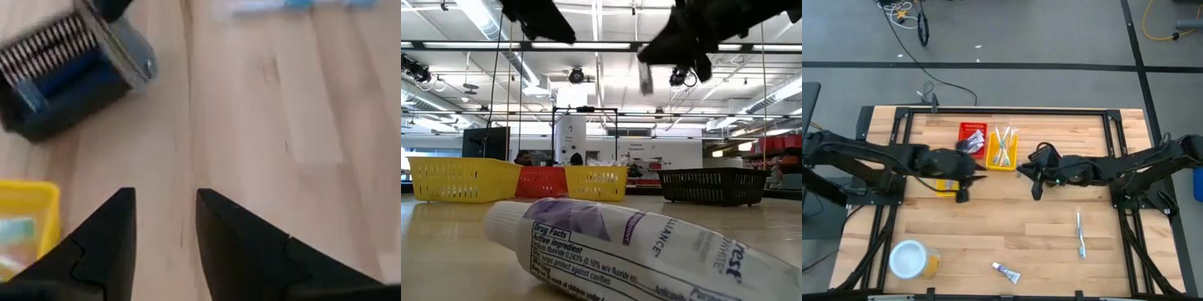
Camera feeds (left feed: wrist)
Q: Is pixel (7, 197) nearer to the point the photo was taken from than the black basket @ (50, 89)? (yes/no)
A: yes
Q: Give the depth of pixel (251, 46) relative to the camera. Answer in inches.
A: 17.2 in
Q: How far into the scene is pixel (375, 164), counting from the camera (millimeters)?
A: 368 mm
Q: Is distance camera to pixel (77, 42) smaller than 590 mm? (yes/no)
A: yes
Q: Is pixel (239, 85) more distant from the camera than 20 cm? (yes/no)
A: yes
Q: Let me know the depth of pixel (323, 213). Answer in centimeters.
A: 34.5 cm
